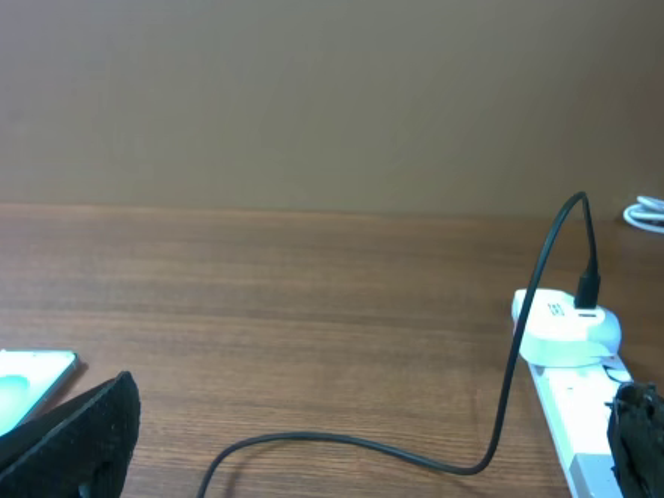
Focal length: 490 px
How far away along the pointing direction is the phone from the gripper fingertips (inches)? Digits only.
7.5
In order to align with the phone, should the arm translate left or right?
left
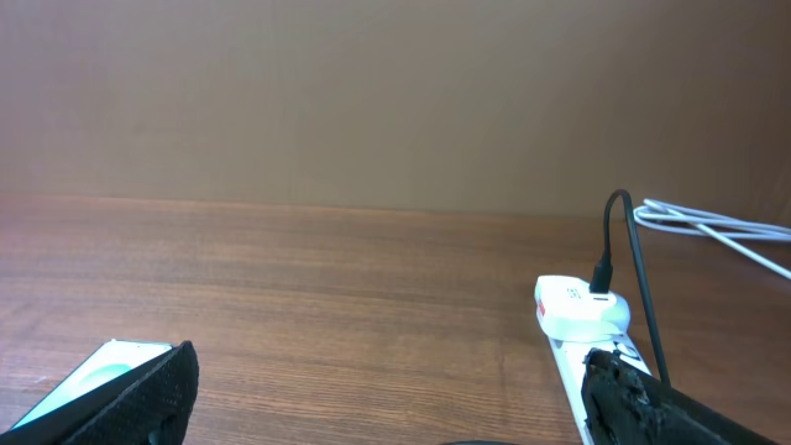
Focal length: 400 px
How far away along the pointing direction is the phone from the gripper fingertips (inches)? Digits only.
7.3
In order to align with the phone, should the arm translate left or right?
left
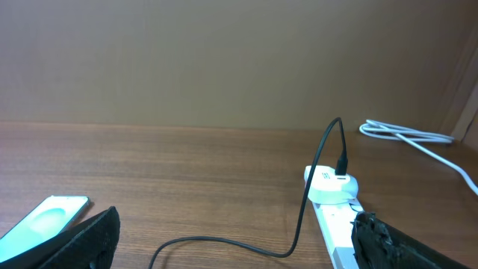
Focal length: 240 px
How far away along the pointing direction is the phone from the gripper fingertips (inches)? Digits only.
7.6
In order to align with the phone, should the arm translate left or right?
left
